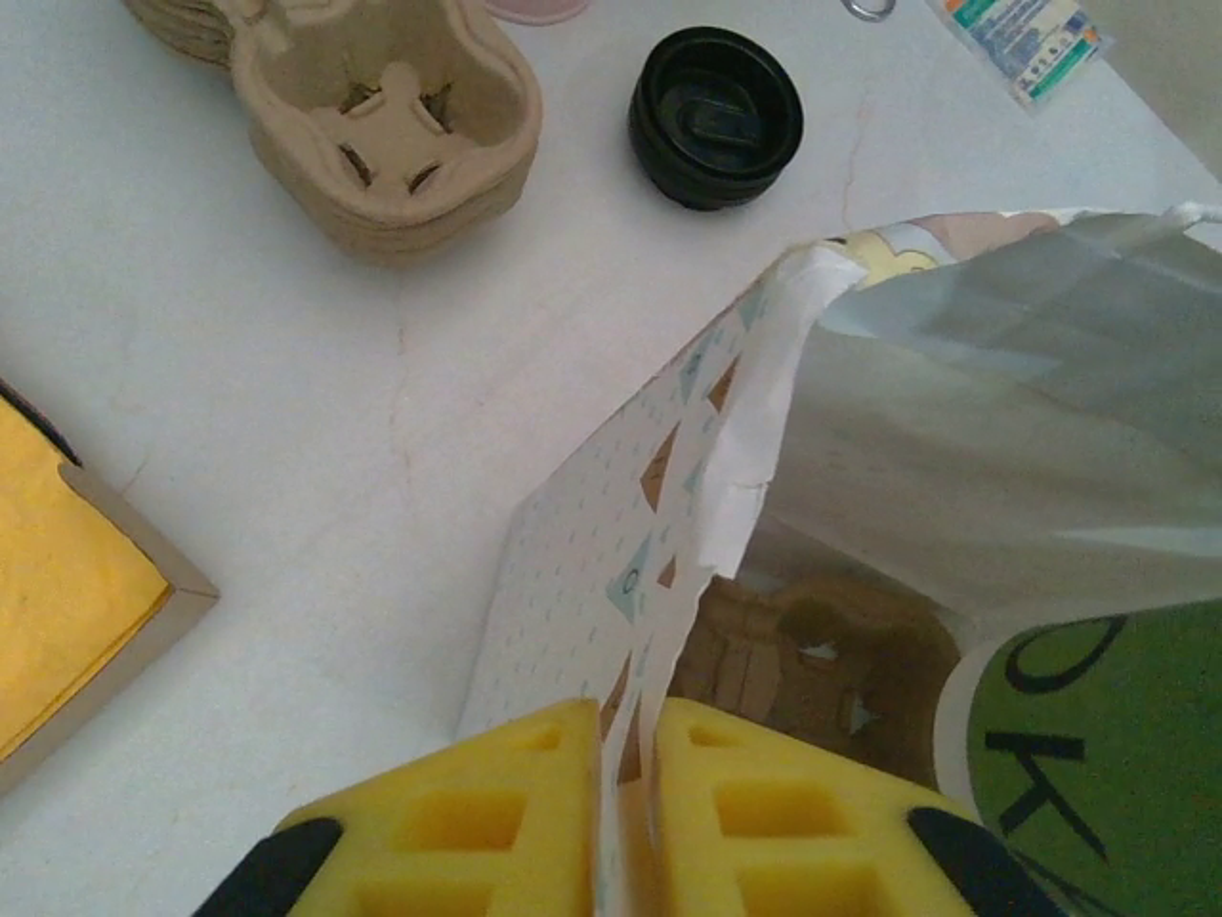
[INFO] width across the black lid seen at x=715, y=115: 3.4 inches
